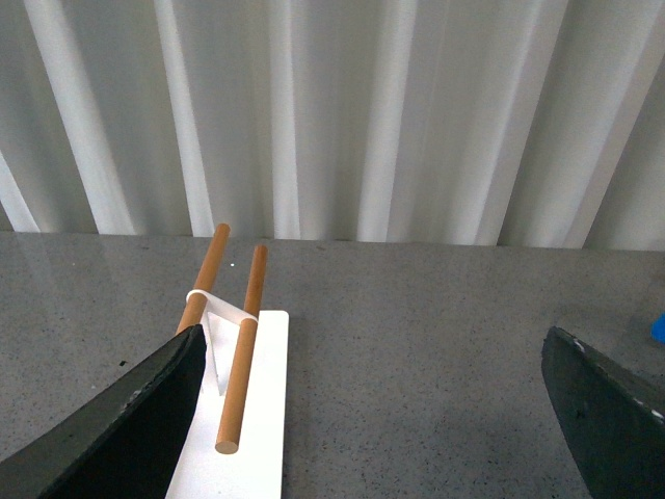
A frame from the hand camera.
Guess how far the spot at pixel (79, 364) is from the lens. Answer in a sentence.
The distance from the camera to the spot at pixel (79, 364) is 0.446 m.
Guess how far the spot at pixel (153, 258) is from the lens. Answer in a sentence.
The distance from the camera to the spot at pixel (153, 258) is 0.632 m.
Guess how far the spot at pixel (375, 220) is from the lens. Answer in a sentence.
The distance from the camera to the spot at pixel (375, 220) is 0.681 m.
